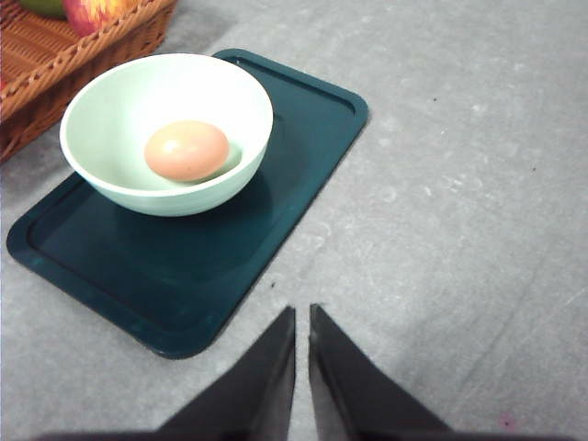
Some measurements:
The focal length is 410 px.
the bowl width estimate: 12.7 cm
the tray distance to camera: 30.7 cm
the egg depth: 28.2 cm
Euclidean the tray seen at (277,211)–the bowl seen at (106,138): 13.0 cm
